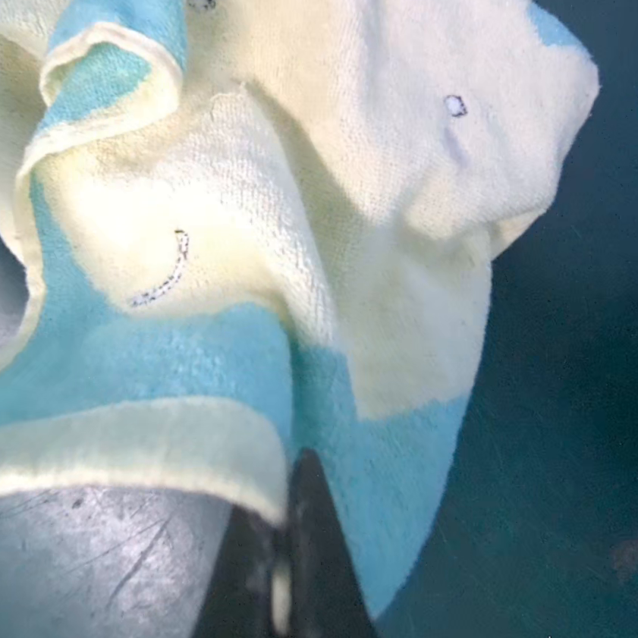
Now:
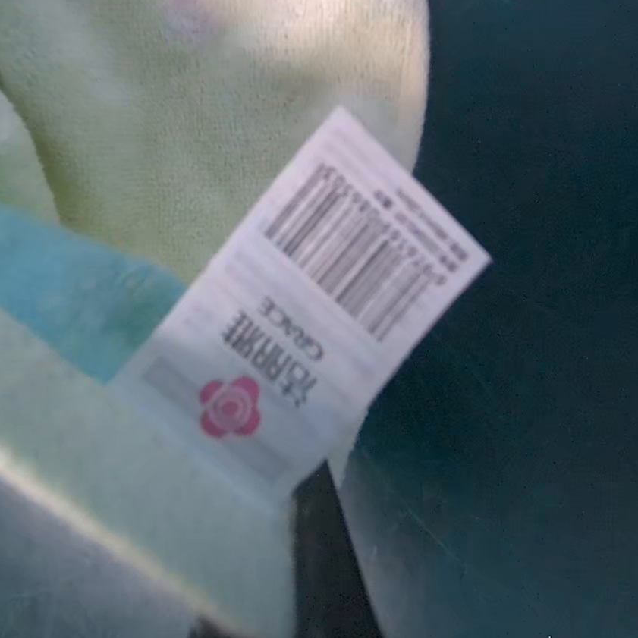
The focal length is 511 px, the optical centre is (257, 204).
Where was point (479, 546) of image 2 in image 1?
[468, 547]
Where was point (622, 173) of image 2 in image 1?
[609, 360]
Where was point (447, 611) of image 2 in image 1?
[437, 580]
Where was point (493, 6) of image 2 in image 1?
[571, 237]
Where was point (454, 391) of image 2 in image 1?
[481, 451]
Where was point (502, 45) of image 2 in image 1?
[569, 262]
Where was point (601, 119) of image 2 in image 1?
[608, 326]
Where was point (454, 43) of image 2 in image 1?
[544, 249]
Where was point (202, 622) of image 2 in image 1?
on the gripper
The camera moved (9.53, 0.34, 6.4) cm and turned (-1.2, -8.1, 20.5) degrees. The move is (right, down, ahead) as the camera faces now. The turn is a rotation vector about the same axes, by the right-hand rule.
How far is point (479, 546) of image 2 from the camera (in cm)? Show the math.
Match in image 1: (468, 547)
Lens distortion: small, but non-square pixels can throw off triangulation
Depth ≈ 12.4 cm
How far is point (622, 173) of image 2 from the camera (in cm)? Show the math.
Match in image 1: (609, 360)
Lens distortion: small, but non-square pixels can throw off triangulation
Depth ≈ 12.1 cm
